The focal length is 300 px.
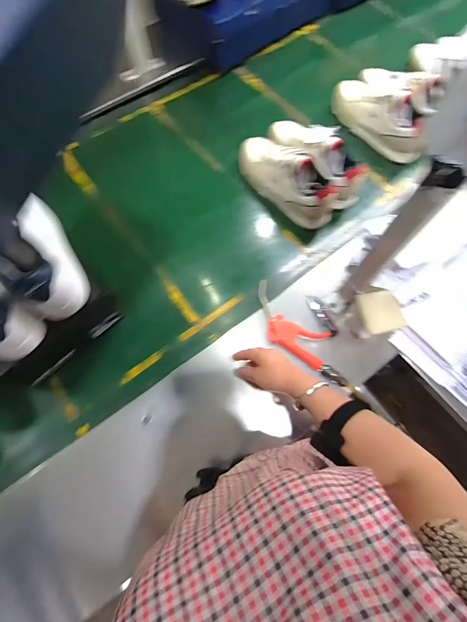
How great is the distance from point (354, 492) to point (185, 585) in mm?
143

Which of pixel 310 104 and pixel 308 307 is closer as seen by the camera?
pixel 308 307

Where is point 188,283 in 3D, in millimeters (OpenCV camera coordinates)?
(-112, -69, 754)

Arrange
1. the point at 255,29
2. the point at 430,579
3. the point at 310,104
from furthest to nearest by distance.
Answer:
the point at 310,104, the point at 255,29, the point at 430,579

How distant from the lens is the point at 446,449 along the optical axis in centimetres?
79.5

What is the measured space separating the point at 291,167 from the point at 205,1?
1.838 ft

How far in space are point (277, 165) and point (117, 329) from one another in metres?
0.508

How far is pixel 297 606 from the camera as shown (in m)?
0.180

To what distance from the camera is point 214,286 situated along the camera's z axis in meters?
0.764

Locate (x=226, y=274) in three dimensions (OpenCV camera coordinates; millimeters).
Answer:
(-19, -90, 758)

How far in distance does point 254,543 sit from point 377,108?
0.920 meters

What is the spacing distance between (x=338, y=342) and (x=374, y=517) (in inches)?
17.27

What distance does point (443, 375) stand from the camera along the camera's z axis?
0.583 m

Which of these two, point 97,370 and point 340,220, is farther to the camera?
point 340,220

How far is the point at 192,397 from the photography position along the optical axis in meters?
0.590

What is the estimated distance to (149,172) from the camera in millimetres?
922

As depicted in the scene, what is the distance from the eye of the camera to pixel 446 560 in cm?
20.7

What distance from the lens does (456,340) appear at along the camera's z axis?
2.053ft

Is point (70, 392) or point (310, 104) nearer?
point (70, 392)

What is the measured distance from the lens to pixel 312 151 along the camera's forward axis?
68.2 centimetres

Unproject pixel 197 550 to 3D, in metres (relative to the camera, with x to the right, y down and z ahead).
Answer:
(-0.027, 0.181, 0.230)

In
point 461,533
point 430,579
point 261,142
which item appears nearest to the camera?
point 430,579

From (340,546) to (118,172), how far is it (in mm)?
962
